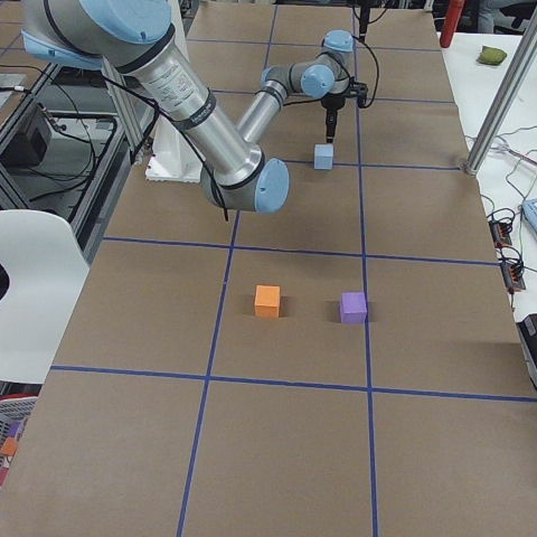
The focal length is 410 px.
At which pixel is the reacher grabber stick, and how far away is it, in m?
(500, 143), 1.678 m
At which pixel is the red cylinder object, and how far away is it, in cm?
(453, 16), 200.8 cm
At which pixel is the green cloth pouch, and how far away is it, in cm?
(489, 55), 201.8 cm
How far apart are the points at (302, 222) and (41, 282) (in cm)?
108.8
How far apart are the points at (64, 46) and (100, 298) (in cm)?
69.0
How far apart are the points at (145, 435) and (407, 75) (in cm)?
170.0
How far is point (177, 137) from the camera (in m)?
1.35
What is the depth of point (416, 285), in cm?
117.3
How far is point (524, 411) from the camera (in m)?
0.97
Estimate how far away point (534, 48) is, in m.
1.07
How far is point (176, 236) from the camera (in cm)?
126.9
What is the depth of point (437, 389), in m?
1.00
